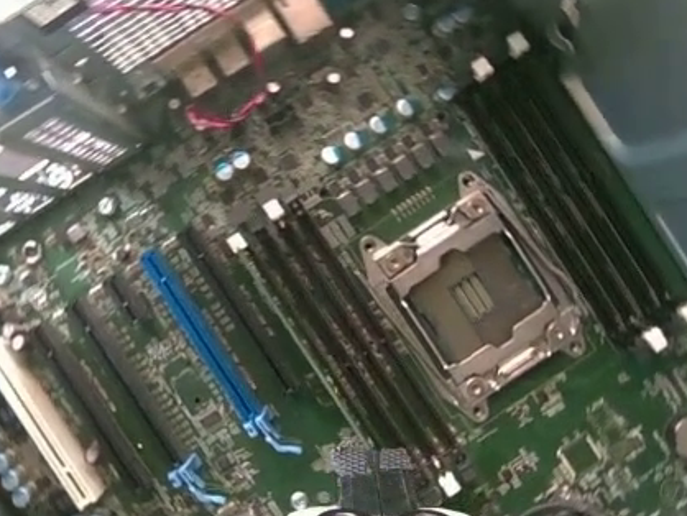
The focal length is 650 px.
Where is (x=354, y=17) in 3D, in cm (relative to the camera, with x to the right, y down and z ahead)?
(0.5, -11.6, 30.6)

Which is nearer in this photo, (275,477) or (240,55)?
(240,55)

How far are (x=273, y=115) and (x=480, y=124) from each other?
0.098 meters

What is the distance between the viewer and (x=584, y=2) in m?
0.257

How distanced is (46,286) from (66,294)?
0.010 meters

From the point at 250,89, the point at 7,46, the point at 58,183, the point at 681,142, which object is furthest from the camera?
the point at 250,89

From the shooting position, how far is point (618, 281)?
1.019 ft

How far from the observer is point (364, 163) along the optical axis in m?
0.307

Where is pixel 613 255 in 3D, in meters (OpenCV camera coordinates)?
(0.129, -0.001, 0.309)

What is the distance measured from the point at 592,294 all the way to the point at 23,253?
0.270m

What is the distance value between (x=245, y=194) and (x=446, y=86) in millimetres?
109

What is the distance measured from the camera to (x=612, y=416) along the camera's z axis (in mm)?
315

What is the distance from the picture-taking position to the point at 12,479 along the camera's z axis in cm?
29.8

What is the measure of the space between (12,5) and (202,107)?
0.495 feet

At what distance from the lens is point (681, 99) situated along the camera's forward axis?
0.784 feet

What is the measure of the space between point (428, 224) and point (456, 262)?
0.022 m

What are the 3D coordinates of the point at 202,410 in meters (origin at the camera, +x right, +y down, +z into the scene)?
(-0.066, 0.072, 0.308)

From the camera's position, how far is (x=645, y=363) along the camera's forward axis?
0.315 meters

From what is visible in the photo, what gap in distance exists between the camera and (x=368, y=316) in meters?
0.303

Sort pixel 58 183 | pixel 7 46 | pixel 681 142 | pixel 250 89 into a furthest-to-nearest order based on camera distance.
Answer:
1. pixel 250 89
2. pixel 58 183
3. pixel 681 142
4. pixel 7 46

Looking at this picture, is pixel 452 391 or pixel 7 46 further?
pixel 452 391

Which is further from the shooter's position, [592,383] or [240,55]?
[592,383]

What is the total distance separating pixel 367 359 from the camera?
1.000ft
